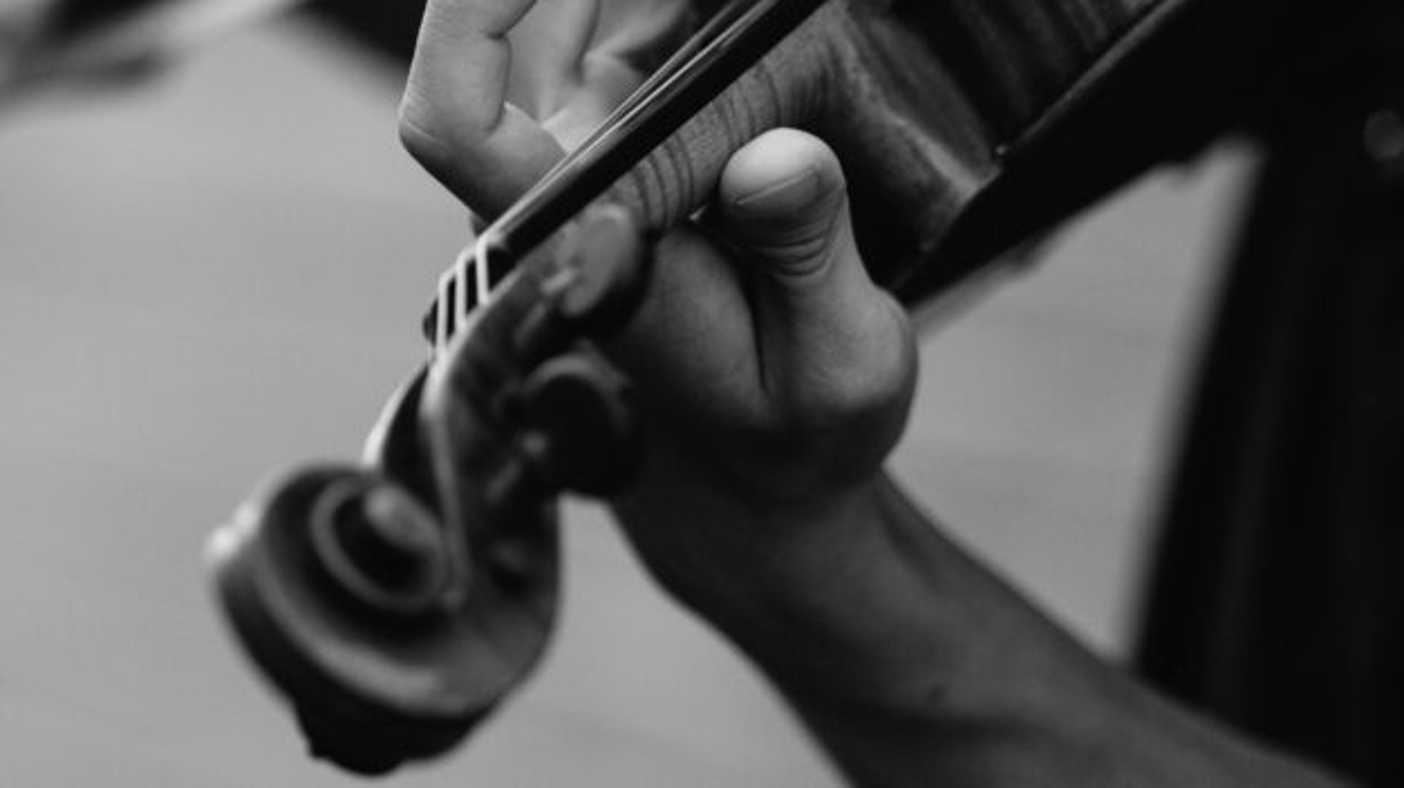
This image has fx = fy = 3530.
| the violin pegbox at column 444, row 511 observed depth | 0.50 meters |
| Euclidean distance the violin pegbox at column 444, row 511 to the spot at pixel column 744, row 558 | 0.12 meters |
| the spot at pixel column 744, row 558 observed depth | 0.61 meters |
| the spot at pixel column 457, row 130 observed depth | 0.55 meters |
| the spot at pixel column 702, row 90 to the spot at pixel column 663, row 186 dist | 0.02 meters |
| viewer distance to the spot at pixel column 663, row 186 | 0.55 meters |
